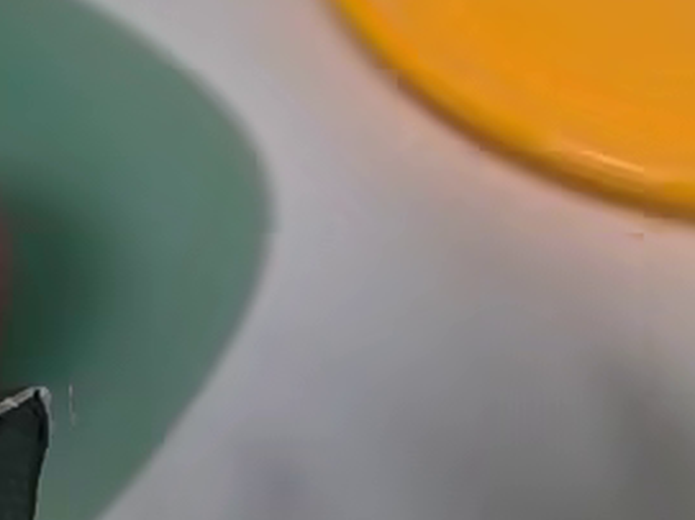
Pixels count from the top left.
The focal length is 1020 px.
Q1. how about the point at 627,203, is it farther than 10 inches from the camera
A1. no

Q2. Compute the depth of the point at 283,198 in camera coordinates. (Unit: inches) Digits only.
A2. 8.3

Q3. Q: distance between the point at 591,60 and the point at 283,198 (inches)? Digits only.
A3. 3.3

Q4. Can you see whether the point at 591,60 or the point at 303,482 is farther from the camera?
A4. point at 591,60

